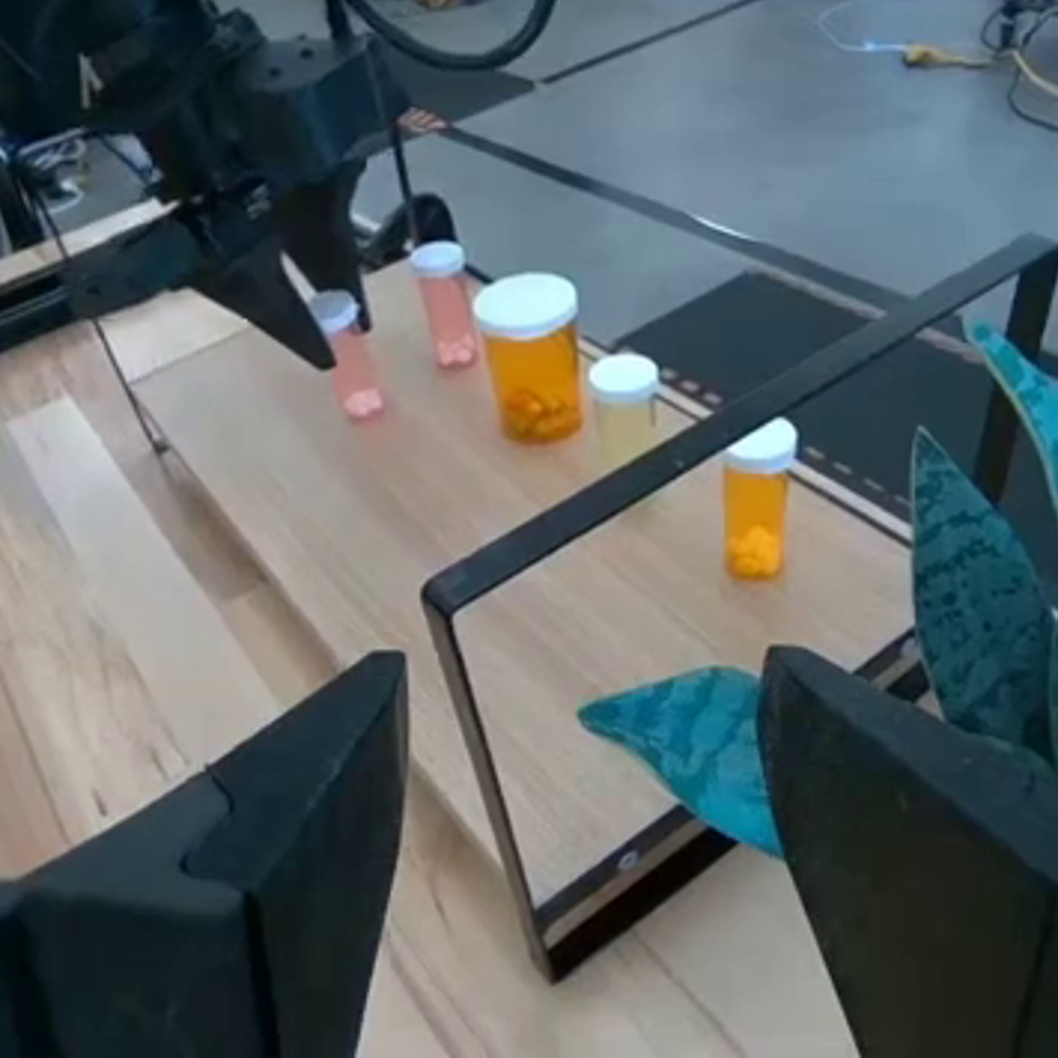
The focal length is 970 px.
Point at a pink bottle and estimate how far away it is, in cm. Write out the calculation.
Pixel: (436, 257)
Edges: (434, 242), (456, 368)
Apparent size = √((456 - 434)² + (368 - 242)²) = 128 px
Real size ≈ 6.4 cm
Depth = focal length · real size / apparent size = 970 · 6.4 / 128 = 48.5 cm
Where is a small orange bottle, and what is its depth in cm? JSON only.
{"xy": [761, 520], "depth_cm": 35.5}
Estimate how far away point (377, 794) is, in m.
0.087
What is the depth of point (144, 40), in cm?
36.7
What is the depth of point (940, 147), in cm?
269.8
